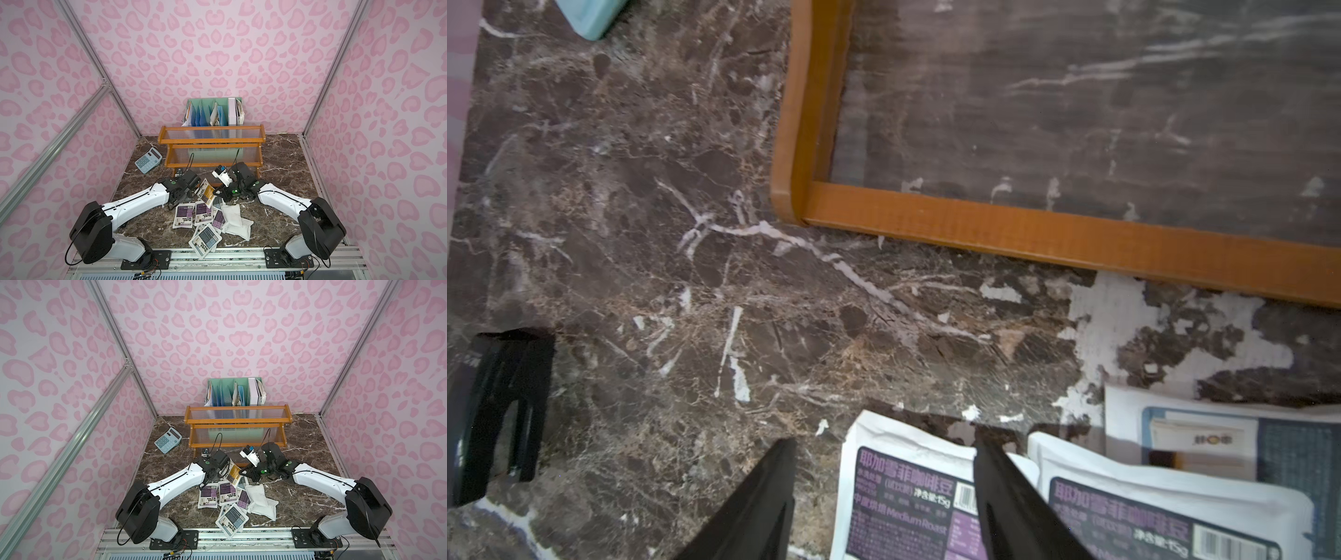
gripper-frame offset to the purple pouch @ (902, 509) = 0.4 inches to the right / 3.3 inches down / 1.2 inches forward.
